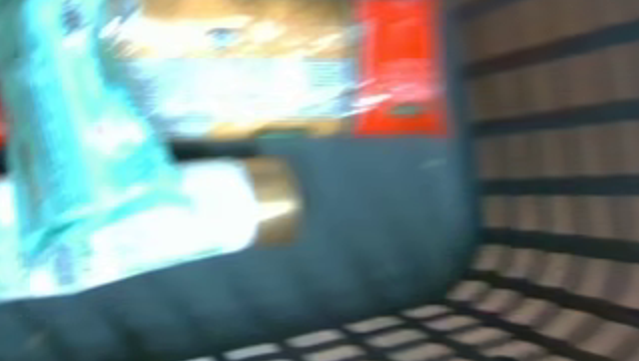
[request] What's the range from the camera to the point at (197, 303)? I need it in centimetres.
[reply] 36.7
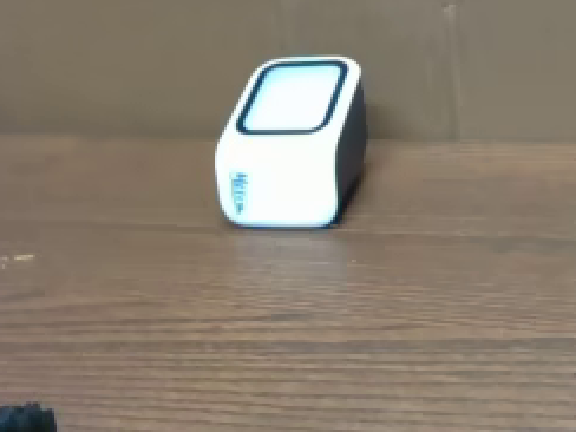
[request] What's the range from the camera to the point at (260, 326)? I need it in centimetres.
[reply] 46.0
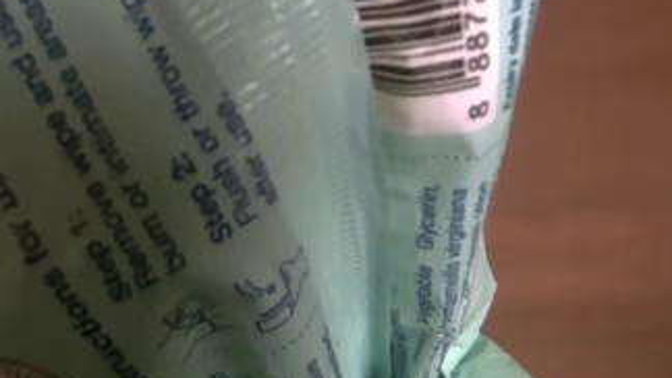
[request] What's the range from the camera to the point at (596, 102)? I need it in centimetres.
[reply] 48.7
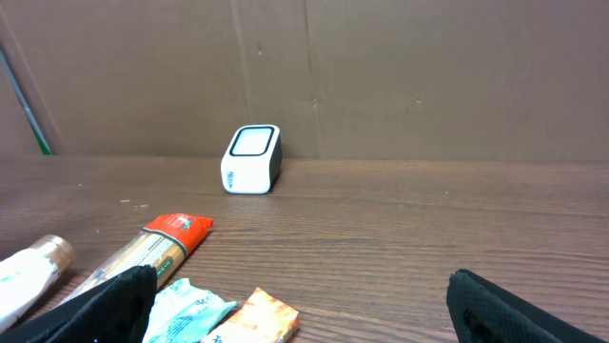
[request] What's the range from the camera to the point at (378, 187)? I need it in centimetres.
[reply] 53.1
